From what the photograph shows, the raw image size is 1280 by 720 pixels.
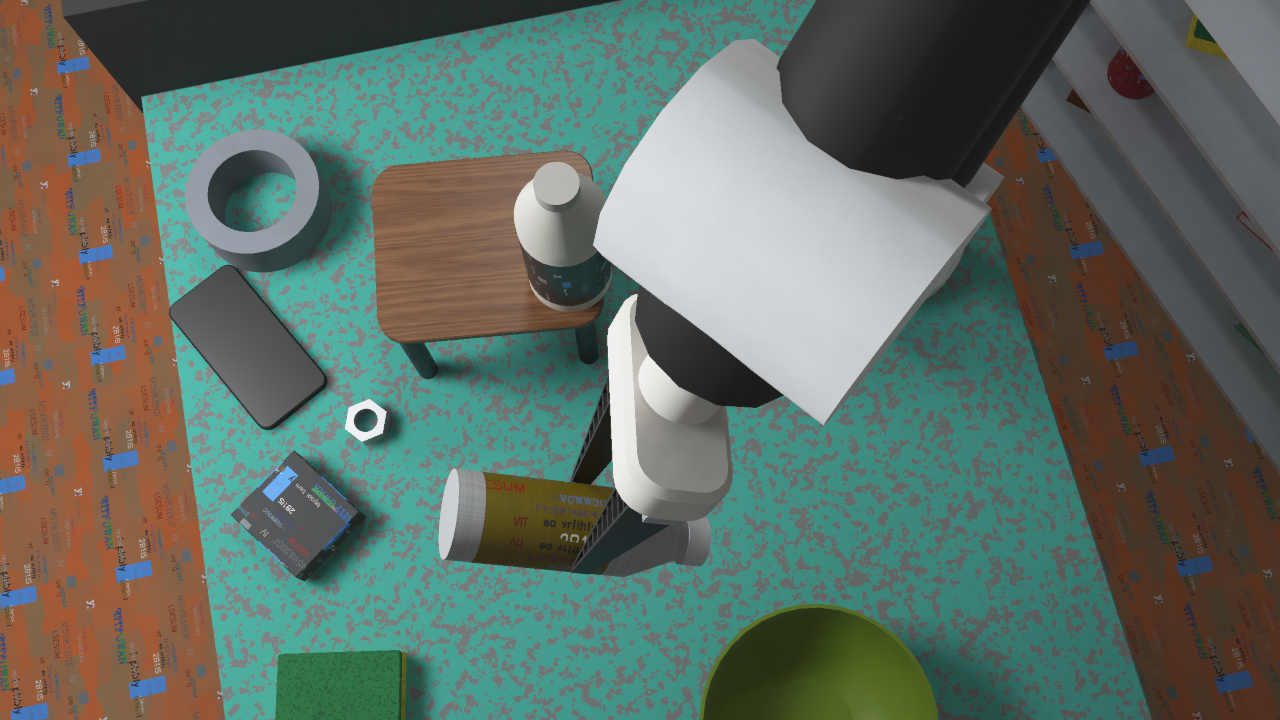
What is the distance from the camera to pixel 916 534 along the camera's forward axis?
3.498ft

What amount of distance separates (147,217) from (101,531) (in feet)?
1.541

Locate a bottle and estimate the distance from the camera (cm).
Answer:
[562, 238], 85.1 cm

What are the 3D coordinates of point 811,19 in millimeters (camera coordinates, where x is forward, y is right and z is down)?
(480, 64, -128)

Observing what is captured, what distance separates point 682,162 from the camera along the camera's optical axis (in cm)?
46.8

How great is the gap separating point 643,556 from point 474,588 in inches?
14.54

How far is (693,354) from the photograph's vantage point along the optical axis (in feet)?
1.718

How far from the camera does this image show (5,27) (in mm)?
1997

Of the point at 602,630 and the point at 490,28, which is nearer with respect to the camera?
the point at 602,630

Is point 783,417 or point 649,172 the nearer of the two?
point 649,172

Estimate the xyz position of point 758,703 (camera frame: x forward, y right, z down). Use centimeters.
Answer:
(102.4, 9.5, 27.5)

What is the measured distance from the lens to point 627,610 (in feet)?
3.443

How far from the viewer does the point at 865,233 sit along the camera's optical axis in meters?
0.456

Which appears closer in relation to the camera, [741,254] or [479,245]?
[741,254]

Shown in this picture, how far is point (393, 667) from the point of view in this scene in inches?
39.81

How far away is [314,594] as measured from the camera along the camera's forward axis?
3.455 feet

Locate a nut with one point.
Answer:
(361, 411)

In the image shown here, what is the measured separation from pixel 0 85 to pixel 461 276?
1347mm

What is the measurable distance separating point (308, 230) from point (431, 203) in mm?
157
